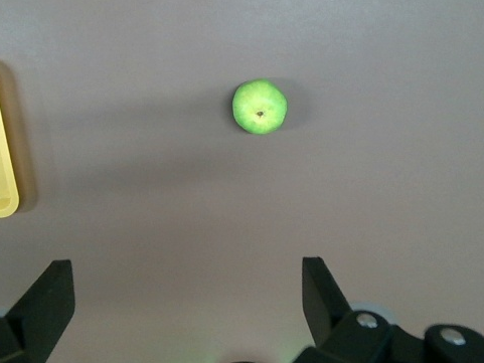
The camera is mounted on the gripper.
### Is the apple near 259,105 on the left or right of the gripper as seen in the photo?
right

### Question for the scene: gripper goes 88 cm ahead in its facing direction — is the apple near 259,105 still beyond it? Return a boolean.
false

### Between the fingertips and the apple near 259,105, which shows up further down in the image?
the fingertips

